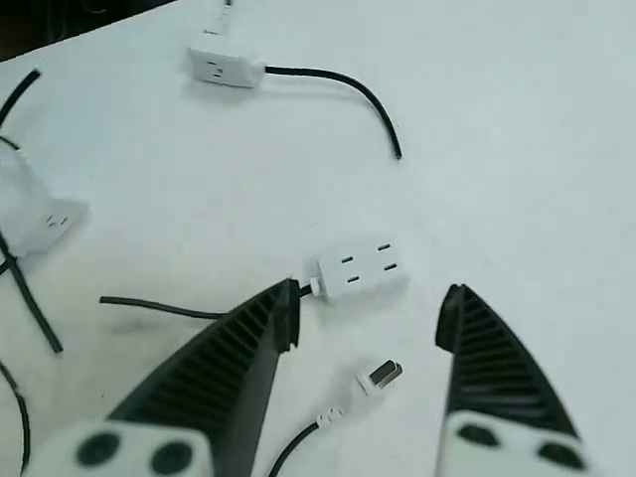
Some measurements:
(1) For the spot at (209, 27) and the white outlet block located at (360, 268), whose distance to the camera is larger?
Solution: The spot at (209, 27)
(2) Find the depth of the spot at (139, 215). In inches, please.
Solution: 12.7 inches
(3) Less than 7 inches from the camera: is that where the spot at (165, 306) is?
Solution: No
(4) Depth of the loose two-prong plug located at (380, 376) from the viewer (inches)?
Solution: 9.6 inches
